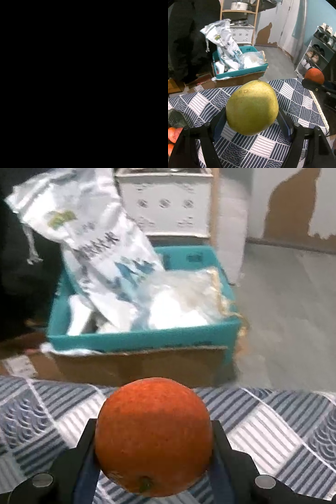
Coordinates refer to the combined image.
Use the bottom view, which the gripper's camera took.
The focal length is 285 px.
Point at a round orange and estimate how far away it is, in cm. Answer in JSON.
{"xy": [154, 437], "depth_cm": 8.8}
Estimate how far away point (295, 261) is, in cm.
133.3
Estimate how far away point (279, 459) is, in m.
0.306
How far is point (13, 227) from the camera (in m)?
0.522
